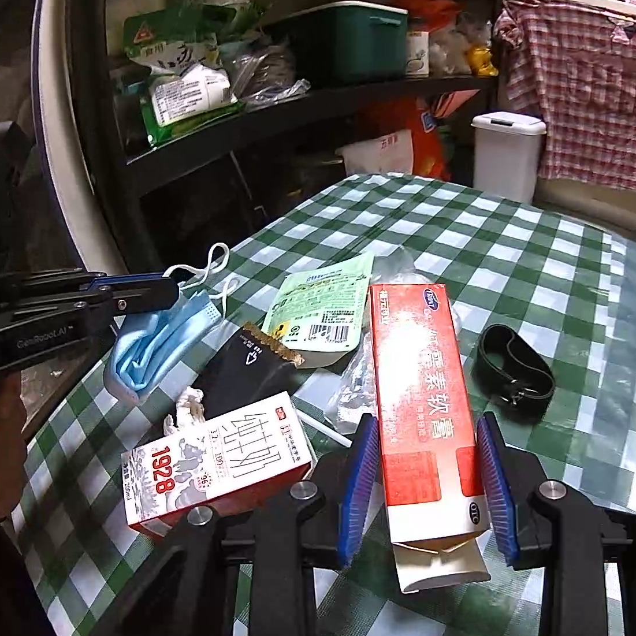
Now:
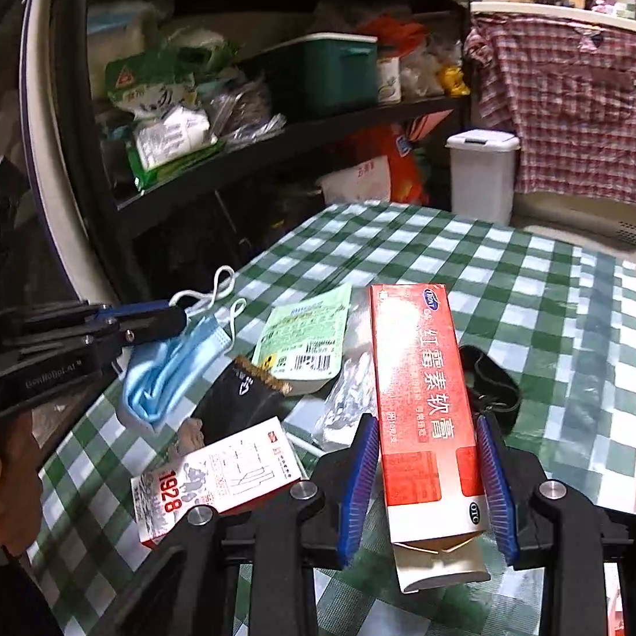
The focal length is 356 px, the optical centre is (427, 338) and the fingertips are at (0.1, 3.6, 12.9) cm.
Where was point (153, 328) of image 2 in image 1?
[146, 299]
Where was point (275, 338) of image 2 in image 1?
[289, 306]
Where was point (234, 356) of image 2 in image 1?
[242, 324]
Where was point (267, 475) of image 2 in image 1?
[273, 456]
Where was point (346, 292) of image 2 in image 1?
[367, 261]
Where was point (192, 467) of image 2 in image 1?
[188, 443]
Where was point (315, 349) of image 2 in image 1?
[332, 319]
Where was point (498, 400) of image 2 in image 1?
[530, 386]
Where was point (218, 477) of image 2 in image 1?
[217, 456]
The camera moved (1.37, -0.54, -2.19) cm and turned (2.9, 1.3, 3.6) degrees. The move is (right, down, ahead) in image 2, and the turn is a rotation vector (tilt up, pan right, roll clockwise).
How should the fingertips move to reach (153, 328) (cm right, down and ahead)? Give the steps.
In image 1: (146, 299)
Lens distortion: too large to triangulate
Depth by eye ≈ 14.4 cm
Right of the camera ≈ -14.2 cm
Down from the camera ≈ -0.5 cm
From the fingertips = (right, down, depth) - fingertips = (-14.2, -0.5, 14.4) - (0.1, 3.6, 12.9) = (-14.3, -4.1, 1.5) cm
Between the fingers? no
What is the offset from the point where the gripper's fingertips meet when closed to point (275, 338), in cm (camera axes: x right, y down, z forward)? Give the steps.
In image 1: (289, 306)
Lens distortion: small
Corrected for the turn = (289, 306) rotated by (-2.9, -1.3, -3.6) degrees = (279, 333)
Disparity in y = 333 - 338 = -5 px, too small to triangulate
Depth by eye ≈ 29.7 cm
Right of the camera ≈ -13.5 cm
Down from the camera ≈ 0.0 cm
From the fingertips = (right, down, depth) - fingertips = (-13.5, 0.0, 29.7) - (0.1, 3.6, 12.9) = (-13.6, -3.6, 16.8) cm
Between the fingers? no
